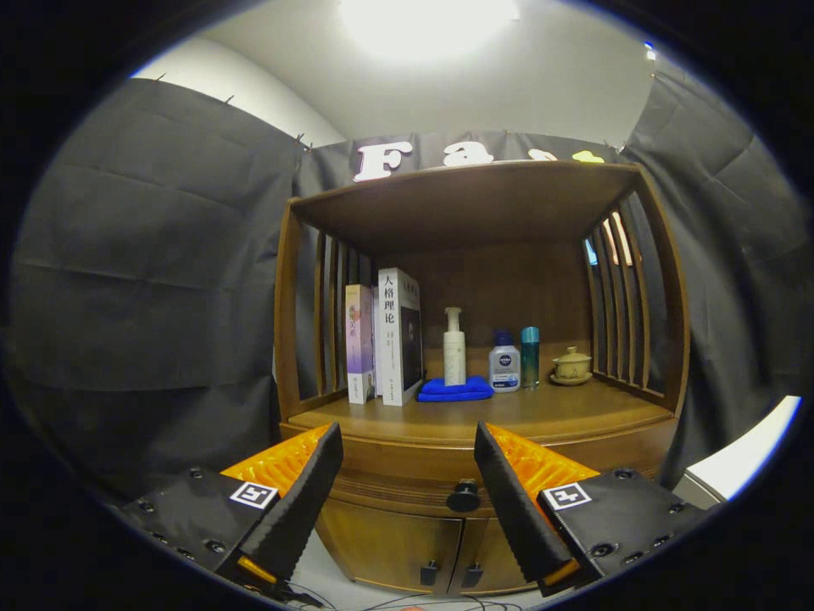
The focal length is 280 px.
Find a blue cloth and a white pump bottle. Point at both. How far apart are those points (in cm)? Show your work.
Blue cloth: pixel (471, 391), depth ≈ 46.4 cm
White pump bottle: pixel (453, 338), depth ≈ 53.7 cm
Difference across the image ≈ 10.5 cm
Depth difference = 53.7 − 46.4 = 7.3 cm
Distance = √(difference across the image² + depth difference²) = √(10.5² + 7.3²) = 12.8 cm
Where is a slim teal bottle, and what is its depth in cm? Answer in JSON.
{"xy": [528, 336], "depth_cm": 50.8}
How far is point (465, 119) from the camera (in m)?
1.54
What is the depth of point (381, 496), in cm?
30.0
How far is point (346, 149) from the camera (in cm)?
122.4
